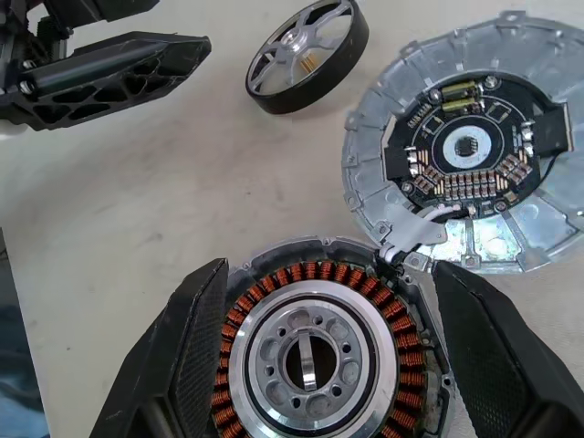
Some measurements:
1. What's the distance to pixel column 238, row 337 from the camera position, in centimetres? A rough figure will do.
14 centimetres.
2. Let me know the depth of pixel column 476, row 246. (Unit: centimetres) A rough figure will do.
11 centimetres.
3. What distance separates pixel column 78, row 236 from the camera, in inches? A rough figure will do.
9 inches.
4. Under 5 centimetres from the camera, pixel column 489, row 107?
No.
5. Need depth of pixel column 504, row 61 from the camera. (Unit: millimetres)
119 millimetres.
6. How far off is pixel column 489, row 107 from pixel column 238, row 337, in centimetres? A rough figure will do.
12 centimetres.
